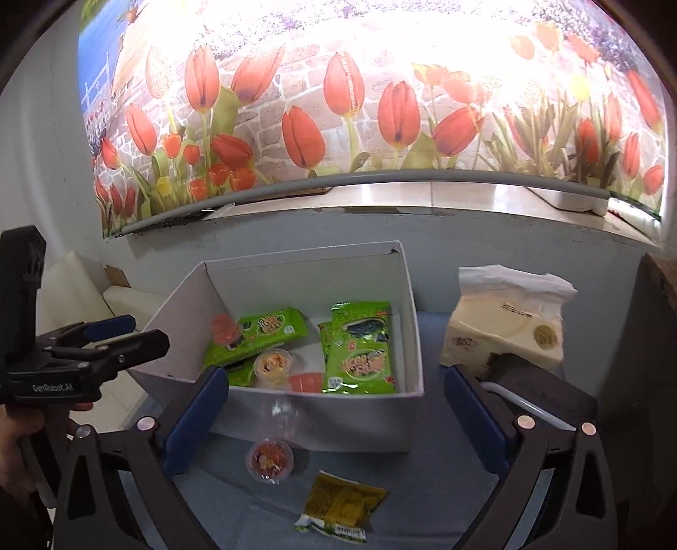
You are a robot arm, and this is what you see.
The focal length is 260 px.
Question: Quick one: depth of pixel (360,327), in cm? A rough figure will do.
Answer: Somewhere near 32cm.

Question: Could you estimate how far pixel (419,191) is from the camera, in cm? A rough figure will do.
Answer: Approximately 42cm.

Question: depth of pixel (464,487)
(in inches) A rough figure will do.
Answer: Pixel (464,487) sits about 7in away.

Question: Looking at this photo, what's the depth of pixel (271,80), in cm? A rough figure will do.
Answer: Maybe 28cm.

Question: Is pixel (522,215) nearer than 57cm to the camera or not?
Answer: Yes

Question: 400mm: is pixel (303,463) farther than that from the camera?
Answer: No

